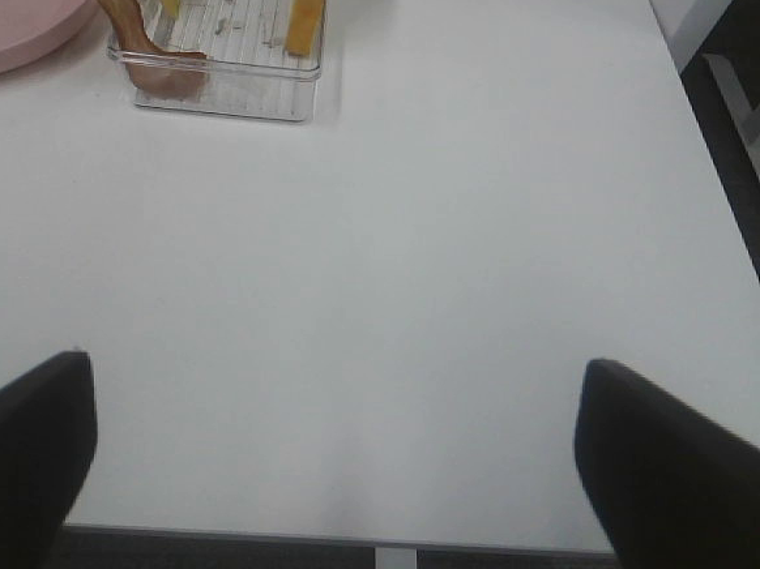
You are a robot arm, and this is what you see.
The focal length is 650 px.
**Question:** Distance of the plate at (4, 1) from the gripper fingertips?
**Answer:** 442 millimeters

